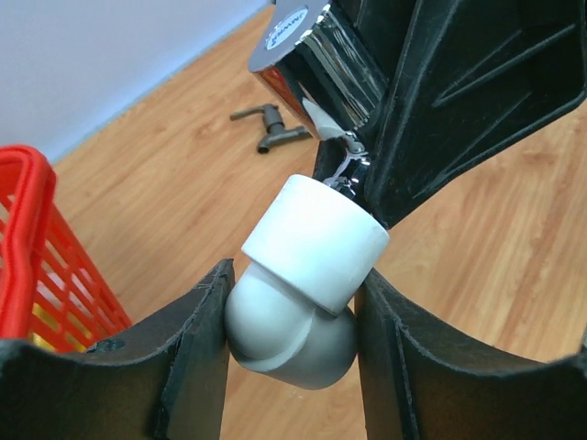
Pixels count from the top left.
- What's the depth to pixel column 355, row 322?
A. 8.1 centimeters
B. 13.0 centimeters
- B.
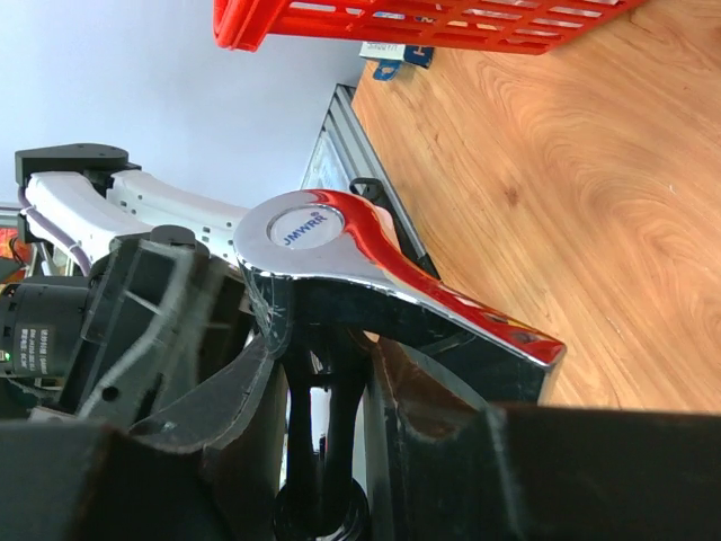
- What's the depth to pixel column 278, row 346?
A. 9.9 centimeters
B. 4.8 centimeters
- A.
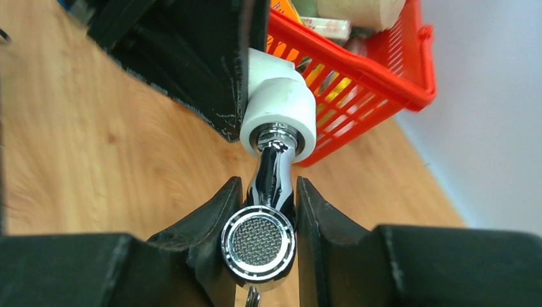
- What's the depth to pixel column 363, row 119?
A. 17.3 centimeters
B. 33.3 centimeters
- B.
